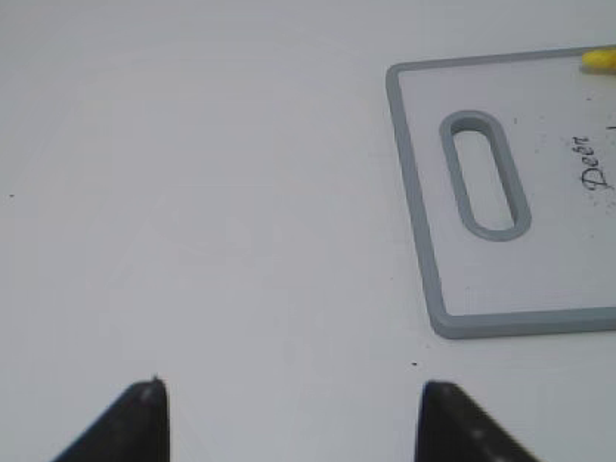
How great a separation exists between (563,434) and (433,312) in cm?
8.4

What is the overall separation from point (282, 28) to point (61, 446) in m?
0.37

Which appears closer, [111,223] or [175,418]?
[175,418]

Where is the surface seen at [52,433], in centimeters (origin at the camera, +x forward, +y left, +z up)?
(35.0, 12.5, -9.9)

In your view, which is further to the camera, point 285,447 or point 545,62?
point 545,62

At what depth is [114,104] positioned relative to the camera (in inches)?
20.82

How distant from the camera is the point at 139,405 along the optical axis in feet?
0.35

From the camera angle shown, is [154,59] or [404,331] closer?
[404,331]

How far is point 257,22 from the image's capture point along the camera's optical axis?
0.59 m

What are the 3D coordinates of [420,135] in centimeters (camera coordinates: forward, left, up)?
(48.1, -7.3, 6.3)

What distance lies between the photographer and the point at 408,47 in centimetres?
55.5

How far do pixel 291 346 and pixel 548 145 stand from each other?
214 millimetres

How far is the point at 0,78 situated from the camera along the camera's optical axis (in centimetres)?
55.6

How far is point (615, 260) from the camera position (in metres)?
0.40

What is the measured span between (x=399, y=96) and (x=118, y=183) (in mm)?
201

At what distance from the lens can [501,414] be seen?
34.9cm

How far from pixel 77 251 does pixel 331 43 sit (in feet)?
0.85

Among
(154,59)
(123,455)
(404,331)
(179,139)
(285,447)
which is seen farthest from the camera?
(154,59)

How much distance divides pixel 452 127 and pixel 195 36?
227 mm

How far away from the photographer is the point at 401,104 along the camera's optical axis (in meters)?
0.50

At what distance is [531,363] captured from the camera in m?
0.37

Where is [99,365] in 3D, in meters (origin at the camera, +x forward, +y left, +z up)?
(0.376, 0.109, -0.070)

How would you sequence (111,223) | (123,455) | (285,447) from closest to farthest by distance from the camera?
(123,455) < (285,447) < (111,223)
